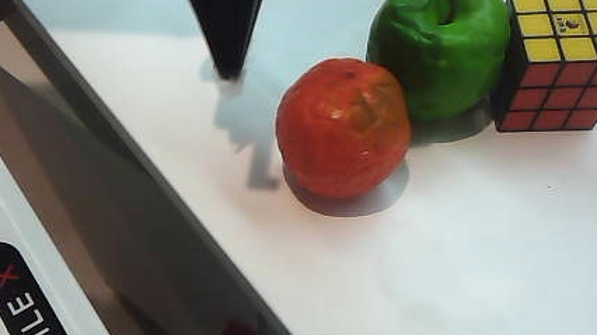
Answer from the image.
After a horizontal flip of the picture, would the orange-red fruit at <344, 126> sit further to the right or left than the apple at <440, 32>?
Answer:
Right.
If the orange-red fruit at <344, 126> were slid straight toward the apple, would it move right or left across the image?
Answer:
Right.
